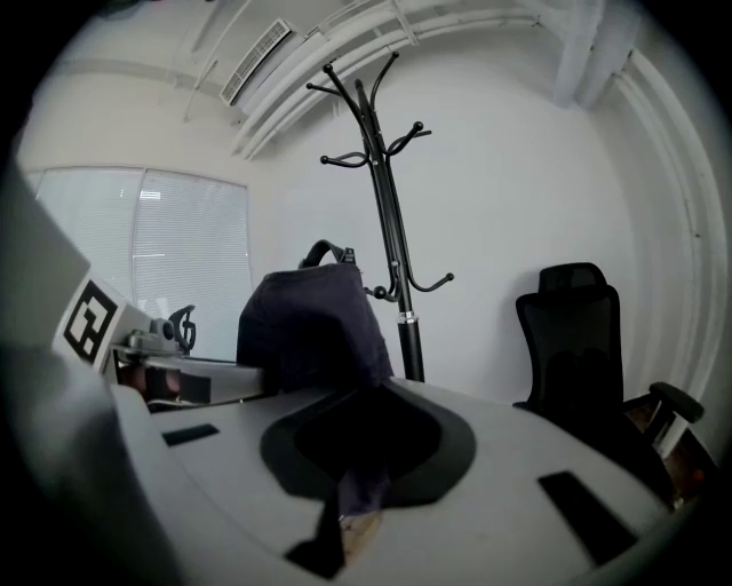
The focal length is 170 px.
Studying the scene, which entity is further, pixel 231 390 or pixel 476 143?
pixel 476 143

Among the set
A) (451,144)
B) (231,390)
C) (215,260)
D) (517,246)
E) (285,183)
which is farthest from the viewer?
(285,183)

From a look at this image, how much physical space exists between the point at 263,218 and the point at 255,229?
171 mm

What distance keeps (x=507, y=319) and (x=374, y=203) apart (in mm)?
1049

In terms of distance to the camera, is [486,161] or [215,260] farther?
[215,260]

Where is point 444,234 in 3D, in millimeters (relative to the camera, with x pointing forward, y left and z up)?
(876, -410, 310)

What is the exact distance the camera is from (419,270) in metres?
0.971

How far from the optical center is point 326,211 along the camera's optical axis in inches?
50.70

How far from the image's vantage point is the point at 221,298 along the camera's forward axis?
1.291m

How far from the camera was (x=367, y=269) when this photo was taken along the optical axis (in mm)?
1151

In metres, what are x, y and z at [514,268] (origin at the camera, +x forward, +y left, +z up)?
(0.714, -0.725, 0.112)

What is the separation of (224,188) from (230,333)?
1466mm

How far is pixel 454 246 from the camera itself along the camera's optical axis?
0.857 m

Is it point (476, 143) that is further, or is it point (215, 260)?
point (215, 260)

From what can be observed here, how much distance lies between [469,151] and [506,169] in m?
0.227

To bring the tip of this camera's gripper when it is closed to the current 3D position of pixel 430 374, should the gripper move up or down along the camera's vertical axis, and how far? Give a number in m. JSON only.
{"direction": "down", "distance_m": 0.479}

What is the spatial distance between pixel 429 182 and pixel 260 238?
5.495 feet

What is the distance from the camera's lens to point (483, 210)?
75.5cm

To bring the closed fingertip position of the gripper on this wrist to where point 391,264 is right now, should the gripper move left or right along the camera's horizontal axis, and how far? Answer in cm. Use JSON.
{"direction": "right", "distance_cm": 5.4}

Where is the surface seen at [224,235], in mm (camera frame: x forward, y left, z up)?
(1340, 1395, 537)

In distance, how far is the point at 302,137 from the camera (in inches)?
55.54

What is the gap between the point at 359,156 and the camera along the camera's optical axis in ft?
1.332

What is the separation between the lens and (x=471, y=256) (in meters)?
0.820

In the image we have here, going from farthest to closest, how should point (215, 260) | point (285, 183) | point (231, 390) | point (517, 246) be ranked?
point (285, 183) > point (215, 260) > point (517, 246) > point (231, 390)

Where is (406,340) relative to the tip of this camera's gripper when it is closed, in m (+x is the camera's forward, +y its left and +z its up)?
(0.272, -0.091, -0.060)

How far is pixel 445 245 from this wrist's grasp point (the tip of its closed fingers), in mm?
932

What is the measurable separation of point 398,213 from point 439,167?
0.781 metres
